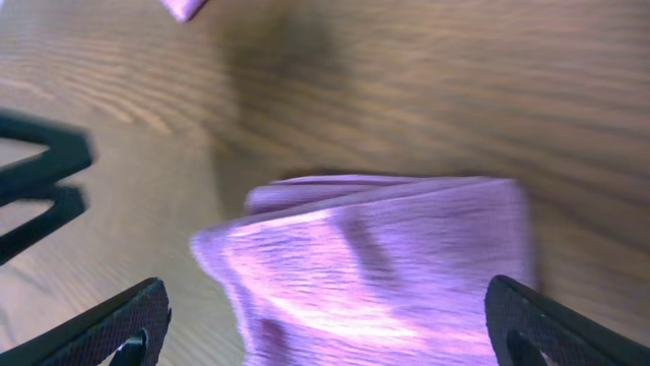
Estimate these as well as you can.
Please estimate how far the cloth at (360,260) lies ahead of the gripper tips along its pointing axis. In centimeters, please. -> Something like 6.4 centimeters.
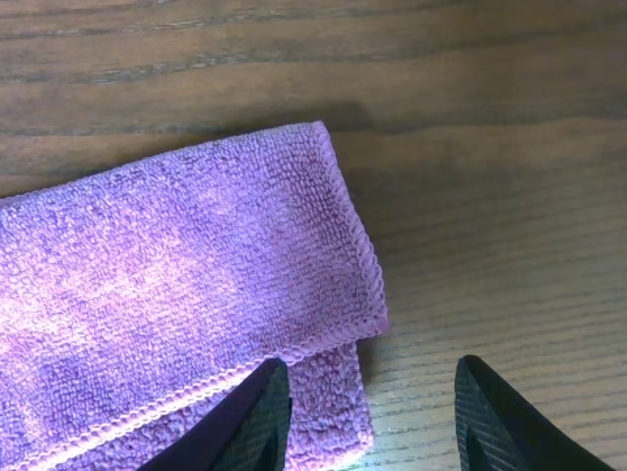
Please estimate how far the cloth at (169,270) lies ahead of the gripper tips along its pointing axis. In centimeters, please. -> Something like 4.1 centimeters.
